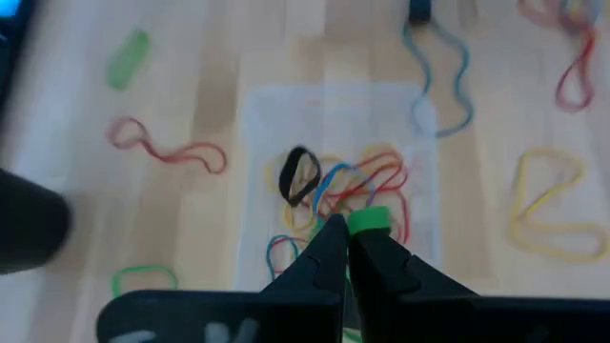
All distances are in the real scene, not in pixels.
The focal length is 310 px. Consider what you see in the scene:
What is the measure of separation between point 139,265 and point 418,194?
272 millimetres

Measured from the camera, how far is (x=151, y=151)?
33.0 centimetres

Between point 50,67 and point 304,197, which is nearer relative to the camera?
point 304,197

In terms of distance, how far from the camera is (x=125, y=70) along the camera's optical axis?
366 millimetres

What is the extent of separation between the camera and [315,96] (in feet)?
1.046

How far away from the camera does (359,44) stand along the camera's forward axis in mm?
329

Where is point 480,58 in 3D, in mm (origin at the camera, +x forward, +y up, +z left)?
(305, 116, -172)

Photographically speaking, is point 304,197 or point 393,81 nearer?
point 304,197

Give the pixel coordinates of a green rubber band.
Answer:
(368, 221)

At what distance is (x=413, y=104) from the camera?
11.86 inches

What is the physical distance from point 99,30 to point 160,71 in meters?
0.120

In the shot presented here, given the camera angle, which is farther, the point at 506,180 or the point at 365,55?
the point at 365,55

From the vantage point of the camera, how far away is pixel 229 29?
36.0cm

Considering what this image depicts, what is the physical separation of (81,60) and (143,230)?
0.795 feet

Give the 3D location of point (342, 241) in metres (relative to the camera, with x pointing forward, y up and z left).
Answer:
(0.082, -0.018, -0.009)

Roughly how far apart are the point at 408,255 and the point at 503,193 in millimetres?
242

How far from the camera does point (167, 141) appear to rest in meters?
0.330

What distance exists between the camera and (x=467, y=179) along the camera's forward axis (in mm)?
274
